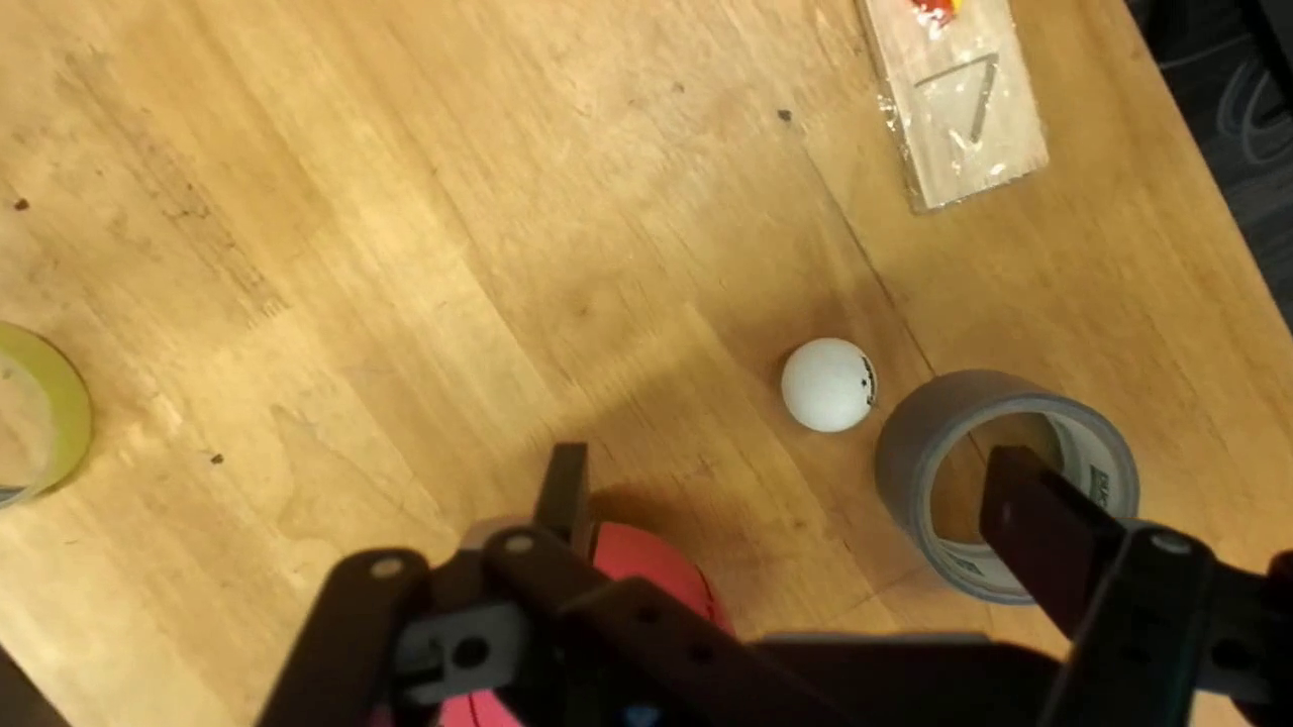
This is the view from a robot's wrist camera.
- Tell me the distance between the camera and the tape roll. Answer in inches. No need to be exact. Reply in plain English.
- Approximately 12 in.
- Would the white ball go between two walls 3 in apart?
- Yes
